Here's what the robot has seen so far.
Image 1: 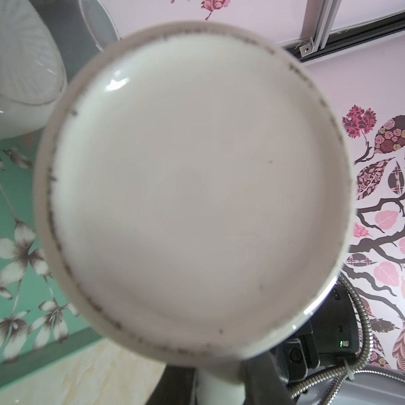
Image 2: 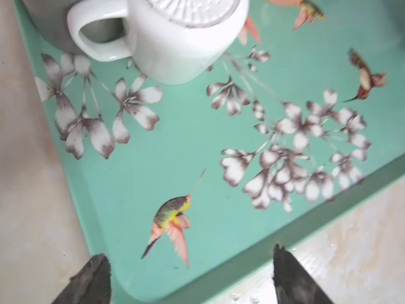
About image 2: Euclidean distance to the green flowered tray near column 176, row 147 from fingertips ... 15 cm.
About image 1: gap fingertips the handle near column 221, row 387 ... 3 cm.
